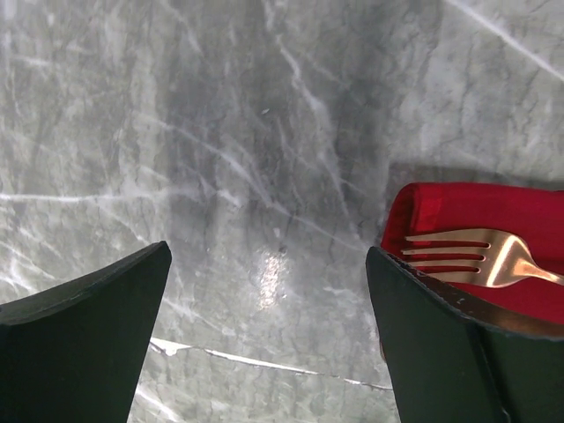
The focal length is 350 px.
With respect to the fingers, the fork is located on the right.
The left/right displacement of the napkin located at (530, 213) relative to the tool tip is 4.2 inches right.
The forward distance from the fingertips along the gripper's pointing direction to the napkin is 0.3 inches.
